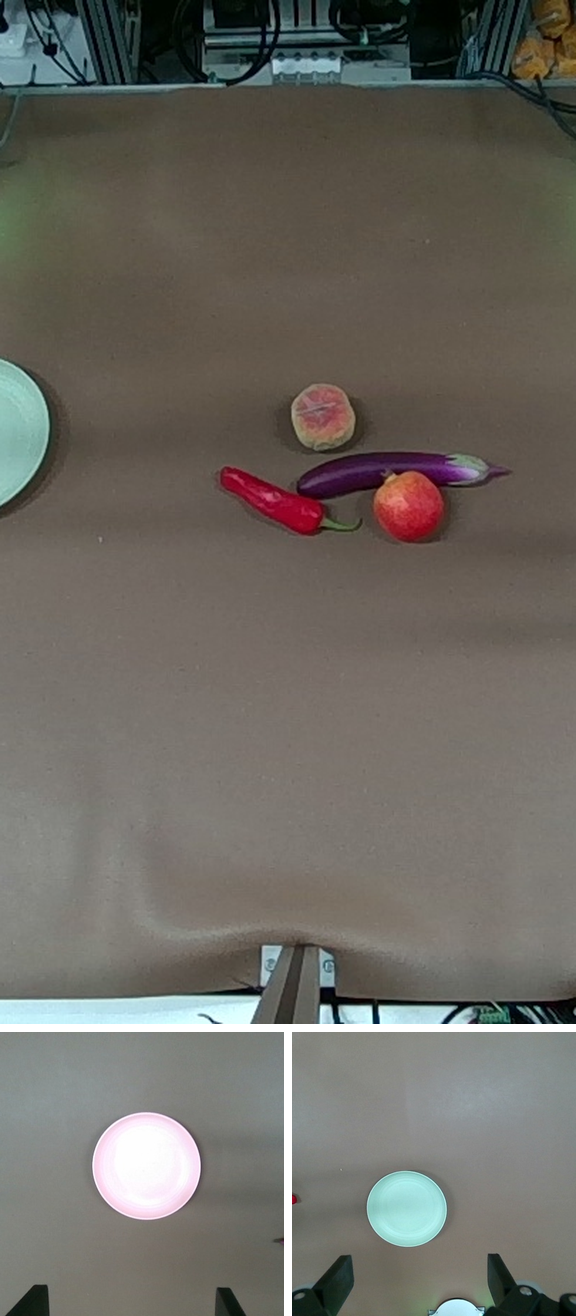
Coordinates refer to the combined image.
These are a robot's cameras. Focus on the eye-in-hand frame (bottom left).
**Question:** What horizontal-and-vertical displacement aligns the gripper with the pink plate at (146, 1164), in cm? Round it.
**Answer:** right: 0 cm / up: 9 cm

